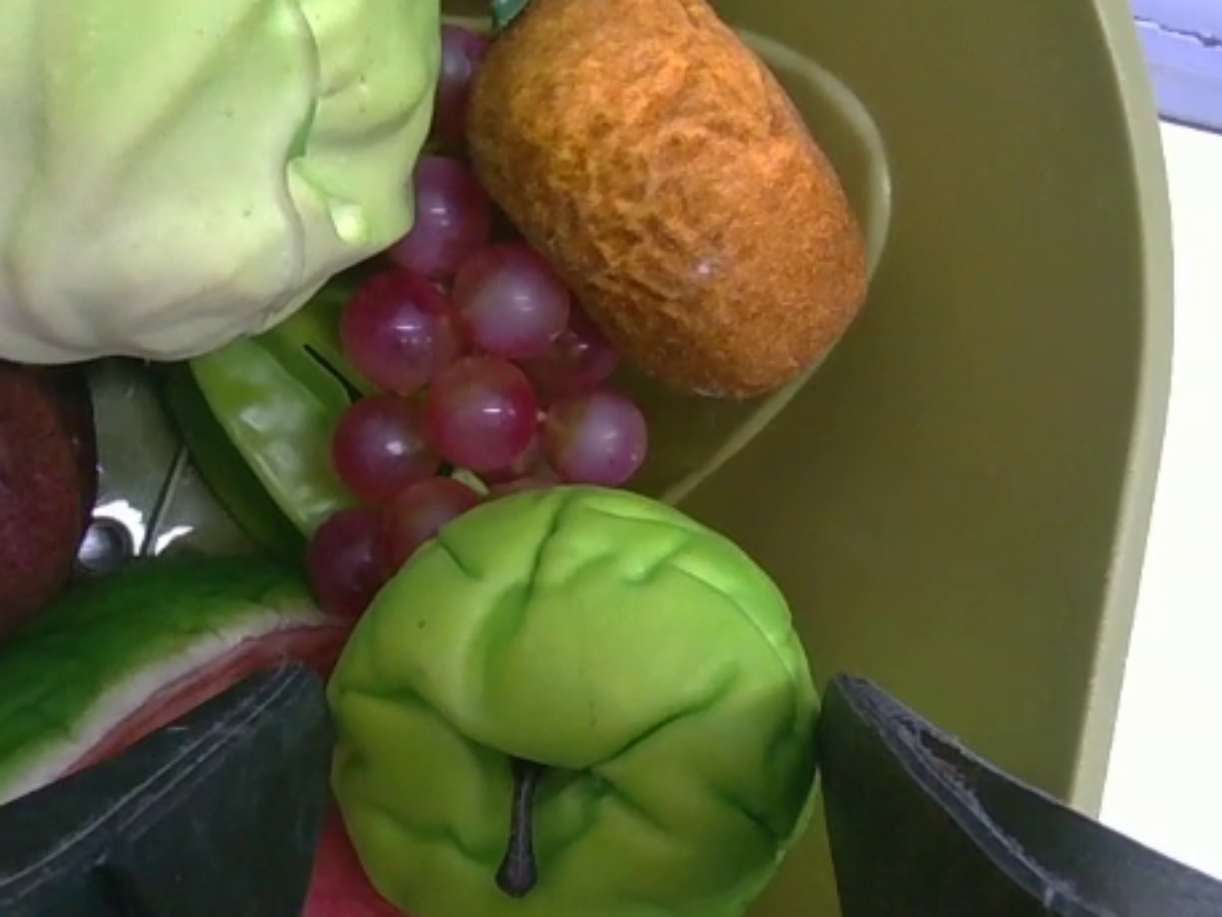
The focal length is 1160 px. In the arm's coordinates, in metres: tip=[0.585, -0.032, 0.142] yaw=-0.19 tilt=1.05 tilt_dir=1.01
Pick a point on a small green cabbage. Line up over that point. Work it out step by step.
Small green cabbage: pixel (76, 110)
Going straight down, the gripper lands at: (570, 692)
Offset right in the picture ~ -0.061 m
Offset up in the picture ~ 0.059 m
Picture right, in the arm's axes = (cos(yaw), sin(yaw)) = (cos(-0.19), sin(-0.19)) = (0.982, -0.189)
Picture up, in the arm's axes = (-sin(yaw), cos(yaw)) = (0.189, 0.982)
Move = offset right * picture right + offset up * picture up = -0.061 * (0.982, -0.189) + 0.059 * (0.189, 0.982) = (-0.049, 0.069) m
Target = tip + move = (0.585, -0.032) + (-0.049, 0.069) = (0.536, 0.037) m
Distance to move = sqrt((-0.049)**2 + 0.069**2) = 0.085 m
Lined up before moving (within 0.02 m)? 0.085 >= 0.02, so no
